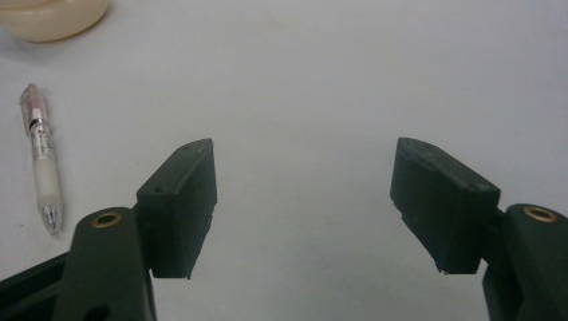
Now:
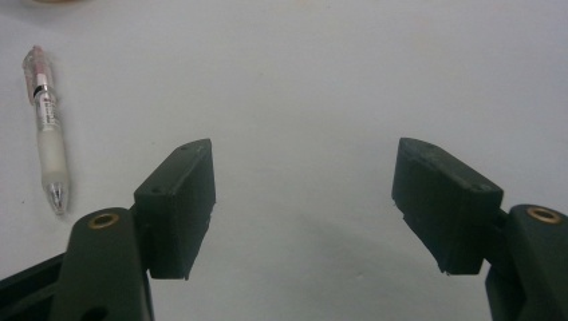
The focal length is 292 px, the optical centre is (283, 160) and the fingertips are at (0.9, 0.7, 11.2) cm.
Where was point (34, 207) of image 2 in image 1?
[31, 229]
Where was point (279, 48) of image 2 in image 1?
[256, 65]
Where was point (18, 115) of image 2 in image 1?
[16, 147]
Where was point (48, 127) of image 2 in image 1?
[43, 156]
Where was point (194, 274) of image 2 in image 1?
[196, 277]
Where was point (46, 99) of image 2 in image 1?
[40, 131]
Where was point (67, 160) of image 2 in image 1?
[61, 185]
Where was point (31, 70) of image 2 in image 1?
[27, 105]
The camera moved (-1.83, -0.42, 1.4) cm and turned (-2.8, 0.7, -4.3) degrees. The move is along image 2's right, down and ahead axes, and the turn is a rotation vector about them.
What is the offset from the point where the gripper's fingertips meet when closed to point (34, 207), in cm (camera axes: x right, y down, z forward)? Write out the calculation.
In image 1: (31, 229)
Lens distortion: small
With the camera's turn undone = (31, 229) rotated by (2.8, -0.7, 4.3) degrees = (23, 196)
Shift in x = 23 - 34 = -11 px
Pixels from centre = 23 - 283 = -260 px
Depth = (focal length * move right - pixels from centre * move ahead) / shift = (292 * (-1.83) - (-260) * 1.4) / (-11) = (-534.36 - (-364)) / (-11) = -170.36 / (-11) = 15.5 cm
Right of the camera ≈ -13.4 cm
Down from the camera ≈ 2.6 cm
Offset = (right, down, depth) - fingertips = (-13.4, 2.6, 15.5) - (0.9, 0.7, 11.2) = (-14.3, 1.9, 4.3) cm
Would closing now pinch that exact spot? no
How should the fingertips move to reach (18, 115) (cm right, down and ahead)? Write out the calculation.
In image 1: (16, 147)
Lens distortion: small
With the camera's turn undone = (16, 147) rotated by (2.8, -0.7, 4.3) degrees = (10, 112)
Shift in x = 10 - 18 = -8 px, too small to triangulate
Estimated depth ≈ 18.7 cm
Right of the camera ≈ -17.2 cm
Down from the camera ≈ -2.9 cm
Offset = (right, down, depth) - fingertips = (-17.2, -2.9, 18.7) - (0.9, 0.7, 11.2) = (-18.1, -3.6, 7.5) cm
Would closing now pinch that exact spot? no
